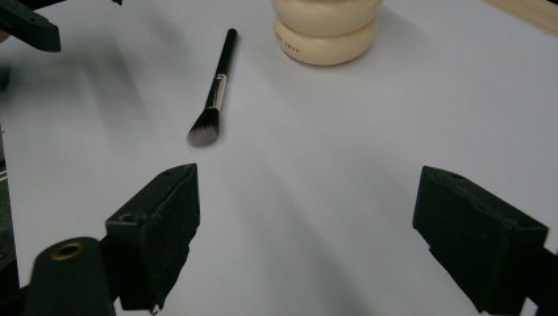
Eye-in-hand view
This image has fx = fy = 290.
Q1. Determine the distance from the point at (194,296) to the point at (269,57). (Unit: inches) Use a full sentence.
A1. Going straight from the point at (194,296) to the point at (269,57) covers 9.0in.

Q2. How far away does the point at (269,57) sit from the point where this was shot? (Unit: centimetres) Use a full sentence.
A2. In camera coordinates, the point at (269,57) has a depth of 29.7cm.

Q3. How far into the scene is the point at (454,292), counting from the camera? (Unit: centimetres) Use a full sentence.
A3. Relative to the camera, the point at (454,292) sits at a depth of 17.0cm.

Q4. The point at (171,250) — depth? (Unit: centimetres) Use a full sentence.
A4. Relative to the camera, the point at (171,250) sits at a depth of 7.5cm.

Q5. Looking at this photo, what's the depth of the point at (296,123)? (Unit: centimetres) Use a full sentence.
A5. The point at (296,123) lies at roughly 24.8cm from the camera.

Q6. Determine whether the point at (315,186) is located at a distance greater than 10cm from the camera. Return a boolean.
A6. true

